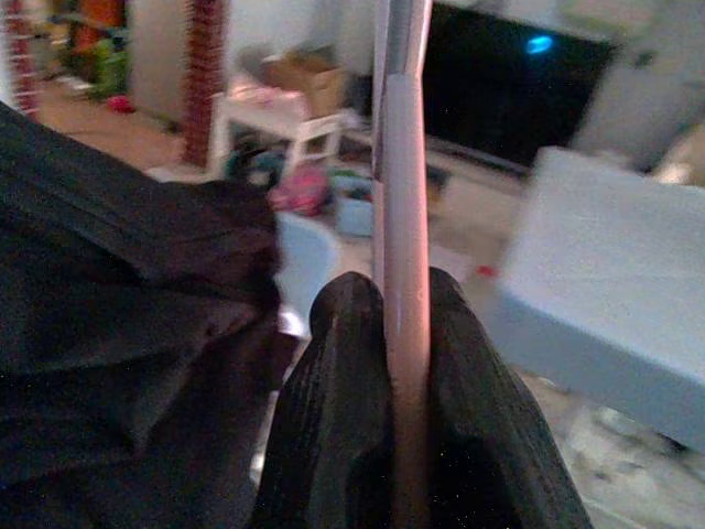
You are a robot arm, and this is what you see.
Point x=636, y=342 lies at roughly 23.6 centimeters from the camera.
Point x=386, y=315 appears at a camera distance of 7.0 centimeters.
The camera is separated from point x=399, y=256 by 7.3 centimeters.
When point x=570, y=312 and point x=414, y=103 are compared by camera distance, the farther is point x=570, y=312.
